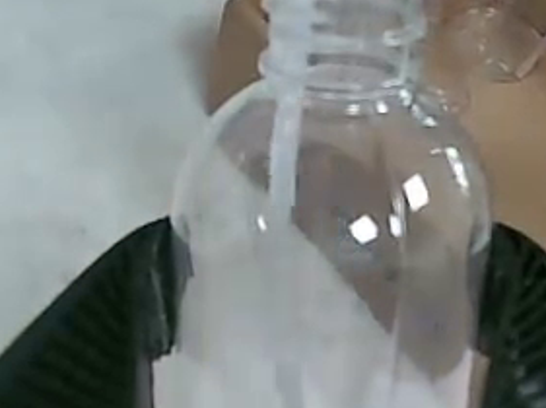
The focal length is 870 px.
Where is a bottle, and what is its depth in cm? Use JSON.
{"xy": [329, 317], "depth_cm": 12.9}
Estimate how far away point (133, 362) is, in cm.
10.1
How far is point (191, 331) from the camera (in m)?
0.131
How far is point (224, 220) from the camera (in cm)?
12.5
